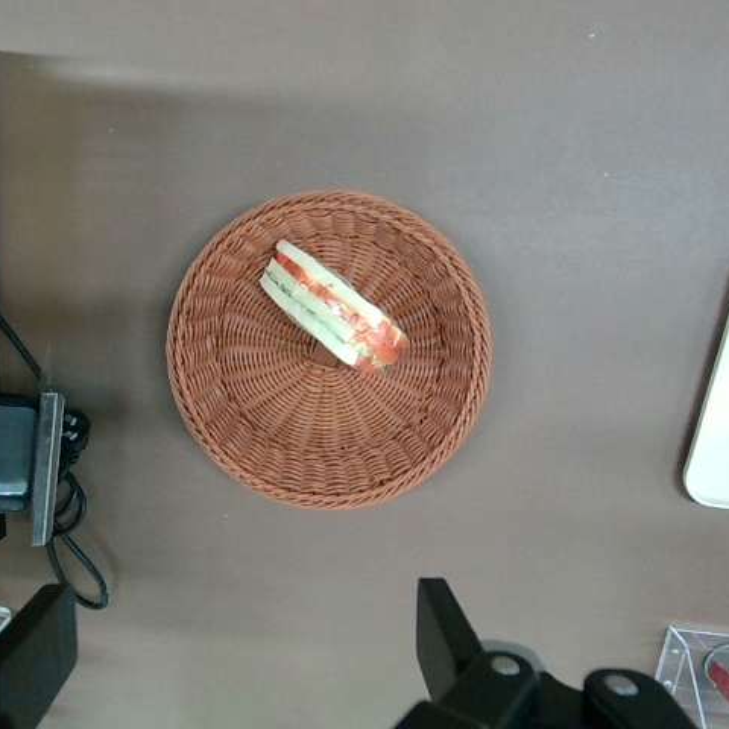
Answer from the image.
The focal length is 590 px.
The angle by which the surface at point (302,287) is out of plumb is 43°.
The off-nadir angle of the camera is 12°.
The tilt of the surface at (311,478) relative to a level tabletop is 50°.
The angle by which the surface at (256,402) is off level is 3°.
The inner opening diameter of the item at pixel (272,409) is 0.273 m.
